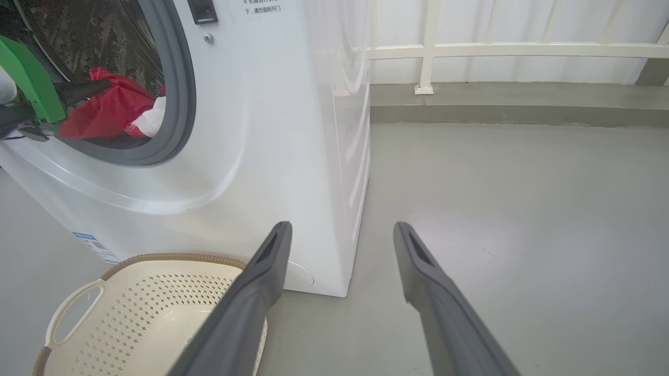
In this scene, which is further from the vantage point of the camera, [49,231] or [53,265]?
[49,231]

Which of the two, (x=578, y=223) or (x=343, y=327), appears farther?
(x=578, y=223)

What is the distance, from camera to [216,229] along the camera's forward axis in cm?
37.1

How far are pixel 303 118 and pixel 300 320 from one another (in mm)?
364

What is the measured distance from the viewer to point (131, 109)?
35.7cm

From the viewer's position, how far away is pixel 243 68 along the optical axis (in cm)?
21.4

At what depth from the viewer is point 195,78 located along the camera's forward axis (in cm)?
24.5

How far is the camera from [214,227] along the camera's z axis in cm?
36.9

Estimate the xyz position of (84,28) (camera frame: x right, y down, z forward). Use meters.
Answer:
(-0.454, -0.287, 0.443)

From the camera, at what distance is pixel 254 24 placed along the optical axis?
7.31 inches

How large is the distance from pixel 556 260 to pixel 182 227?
0.660 meters

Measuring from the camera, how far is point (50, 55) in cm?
35.2

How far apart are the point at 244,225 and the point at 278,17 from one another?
257 mm

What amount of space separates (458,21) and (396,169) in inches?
21.76

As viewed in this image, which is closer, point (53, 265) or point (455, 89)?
point (53, 265)

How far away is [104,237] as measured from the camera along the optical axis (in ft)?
1.561

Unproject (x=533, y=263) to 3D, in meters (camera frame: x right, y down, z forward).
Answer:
(0.378, 0.148, 0.466)
